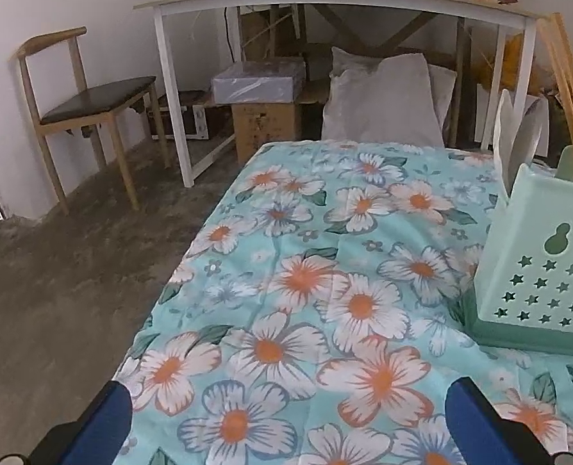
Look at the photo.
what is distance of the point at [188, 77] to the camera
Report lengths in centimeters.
212.4 centimeters.
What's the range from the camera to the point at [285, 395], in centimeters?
22.3 centimeters.
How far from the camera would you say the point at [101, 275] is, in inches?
42.8 inches.
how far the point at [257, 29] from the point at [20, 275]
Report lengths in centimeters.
147.5 centimeters.
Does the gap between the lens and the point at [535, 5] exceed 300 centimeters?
No.
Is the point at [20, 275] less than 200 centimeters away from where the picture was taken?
Yes.
